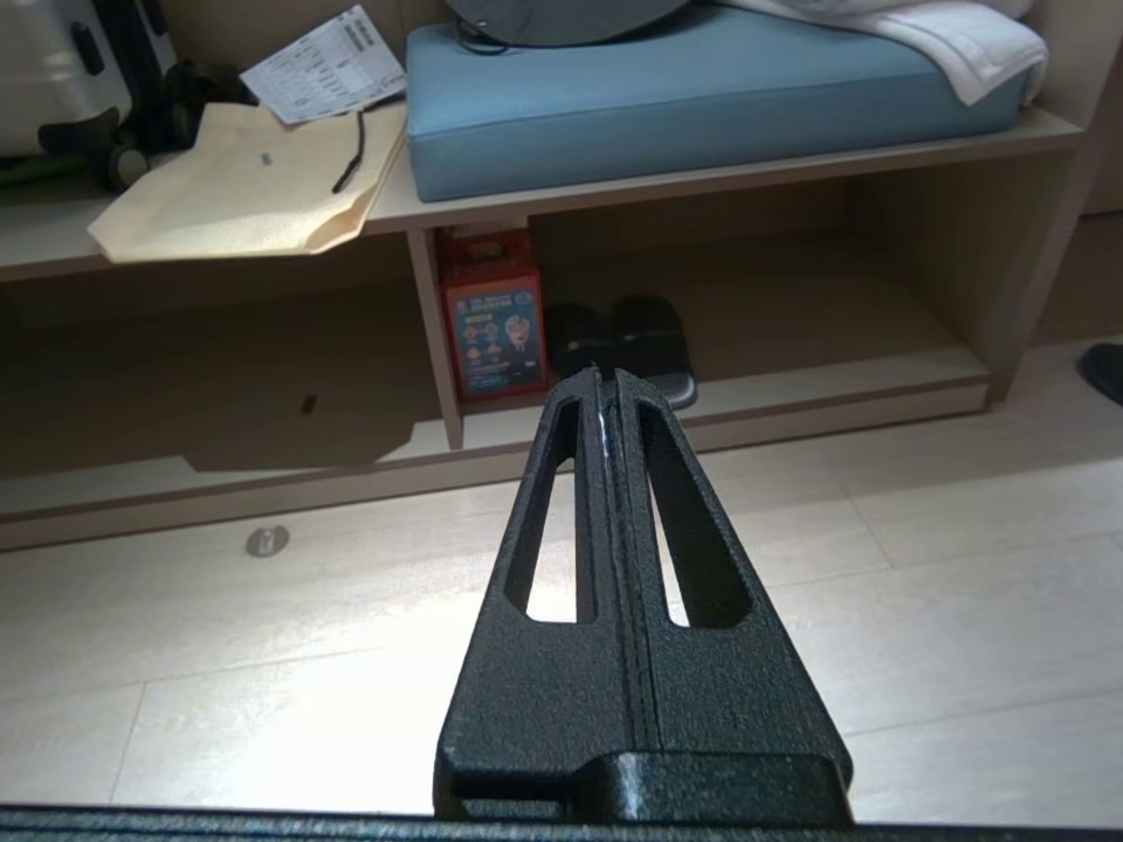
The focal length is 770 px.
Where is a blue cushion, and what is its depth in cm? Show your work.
Pixel: (741, 85)
Opposite edges: (410, 116), (922, 54)
Size in pixels = sqrt((922 - 410)^2 + (116 - 54)^2) = 516 px
Actual size: about 58.0 cm
Distance from the camera = focal length * actual size / size in pixels = 770 * 58.0 / 516 = 86.6 cm
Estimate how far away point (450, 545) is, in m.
1.038
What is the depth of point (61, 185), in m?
0.982
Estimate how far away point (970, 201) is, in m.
1.106
